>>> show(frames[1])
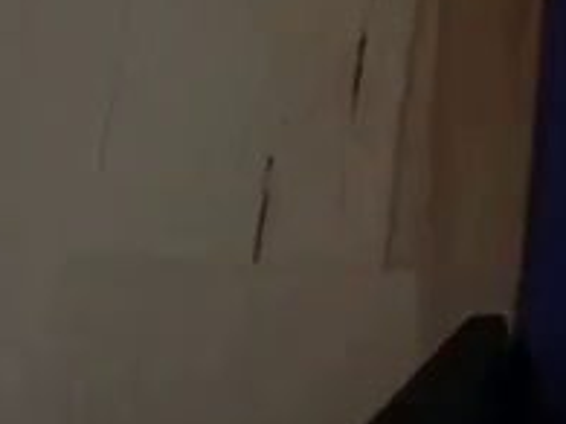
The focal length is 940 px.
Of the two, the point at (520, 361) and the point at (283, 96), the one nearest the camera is the point at (520, 361).
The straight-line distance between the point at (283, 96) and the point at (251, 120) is 0.2 inches.
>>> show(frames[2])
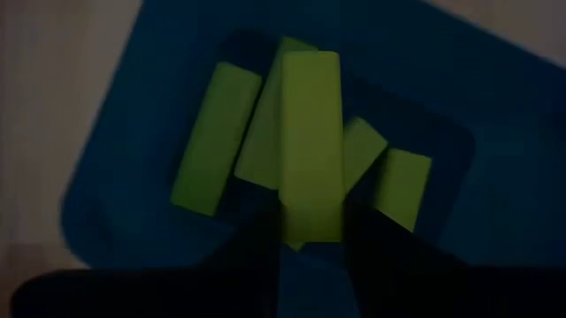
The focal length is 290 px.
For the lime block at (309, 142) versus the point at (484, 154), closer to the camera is the lime block at (309, 142).
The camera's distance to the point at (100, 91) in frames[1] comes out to 5.0 inches.
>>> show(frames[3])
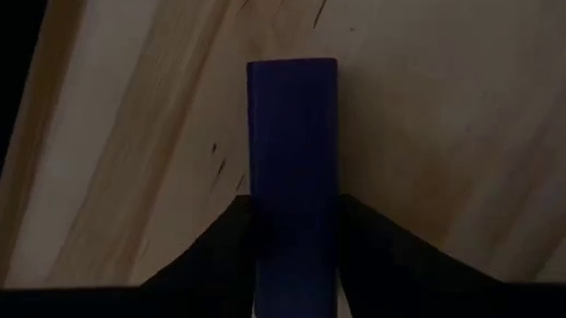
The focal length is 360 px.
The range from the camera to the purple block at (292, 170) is 3.6 inches.
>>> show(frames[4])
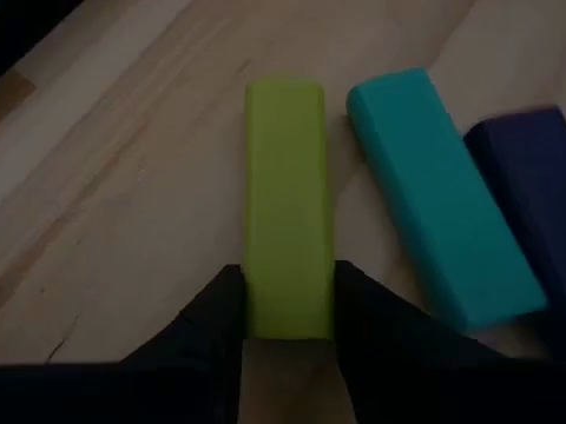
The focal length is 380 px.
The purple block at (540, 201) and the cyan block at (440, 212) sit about 1.0 inches from each other.
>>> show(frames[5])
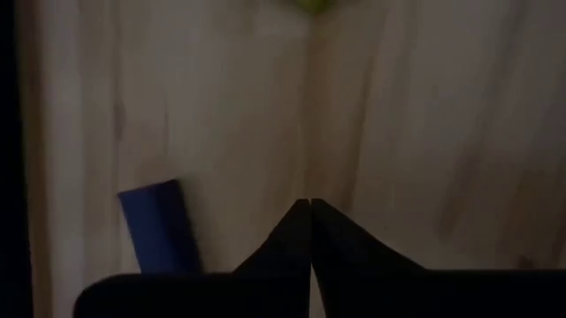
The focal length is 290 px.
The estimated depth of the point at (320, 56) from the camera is 4.2 inches.
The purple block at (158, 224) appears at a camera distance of 4.8 inches.
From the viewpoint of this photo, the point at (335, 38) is 4.1 inches away.
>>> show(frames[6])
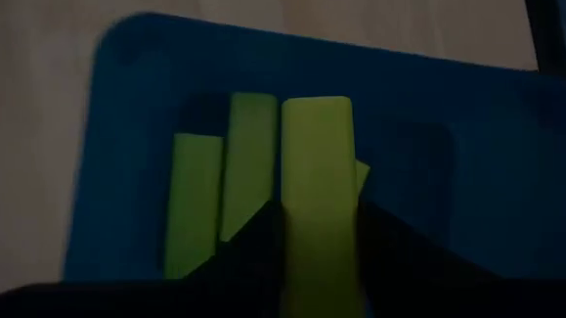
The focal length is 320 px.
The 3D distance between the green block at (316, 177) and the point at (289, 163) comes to 0.4 inches.
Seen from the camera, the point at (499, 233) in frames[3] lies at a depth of 3.6 inches.
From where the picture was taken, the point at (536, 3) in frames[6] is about 7.8 inches away.
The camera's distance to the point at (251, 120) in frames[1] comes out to 4.8 inches.
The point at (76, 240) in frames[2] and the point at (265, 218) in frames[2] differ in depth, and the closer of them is the point at (265, 218) in frames[2].
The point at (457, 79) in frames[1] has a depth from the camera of 4.5 inches.
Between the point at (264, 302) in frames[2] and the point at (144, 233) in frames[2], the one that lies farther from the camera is the point at (144, 233) in frames[2].
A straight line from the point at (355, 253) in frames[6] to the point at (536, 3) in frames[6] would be 8.7 inches long.
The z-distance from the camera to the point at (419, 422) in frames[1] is 3.0 inches.
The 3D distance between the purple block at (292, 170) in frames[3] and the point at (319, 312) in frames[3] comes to 1.5 inches.
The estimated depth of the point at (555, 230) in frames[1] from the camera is 3.8 inches.
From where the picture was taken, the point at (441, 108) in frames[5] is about 3.8 inches away.
